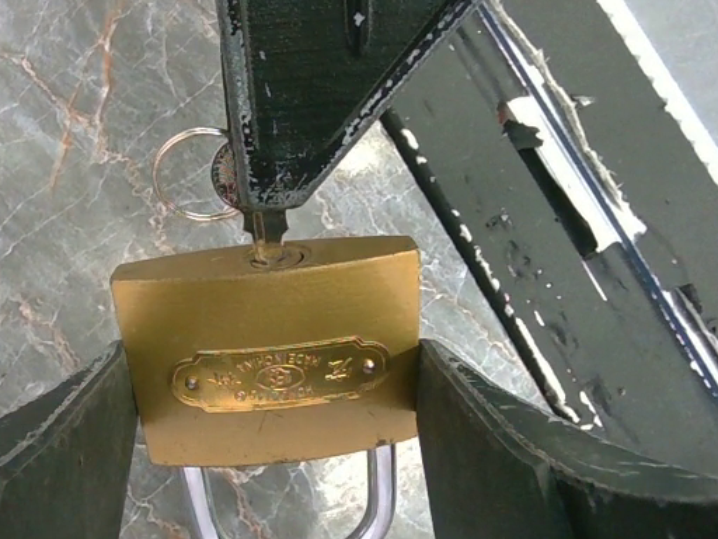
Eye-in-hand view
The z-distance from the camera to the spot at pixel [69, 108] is 20 cm.
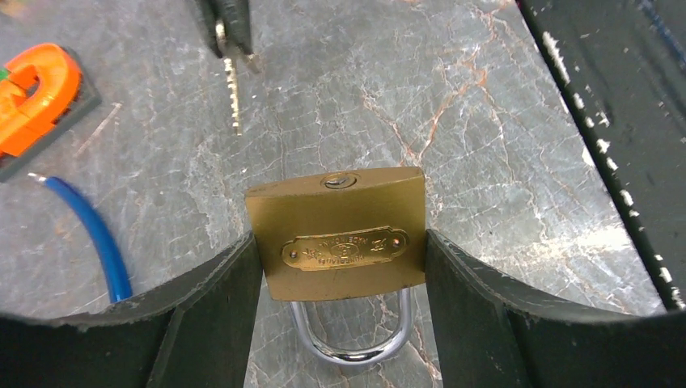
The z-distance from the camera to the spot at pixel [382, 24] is 29 cm.
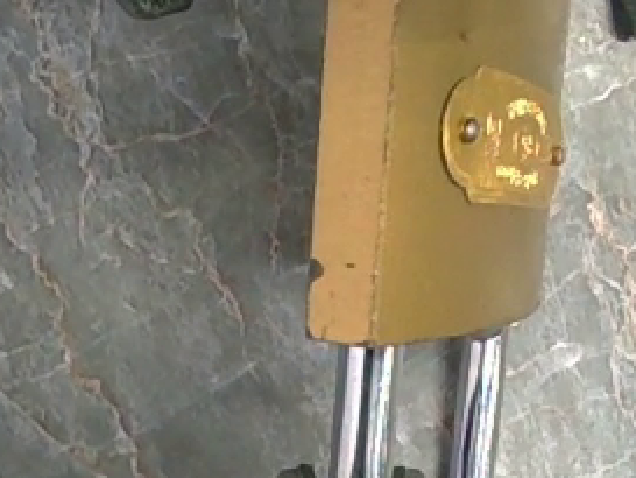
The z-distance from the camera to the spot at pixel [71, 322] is 16 cm.
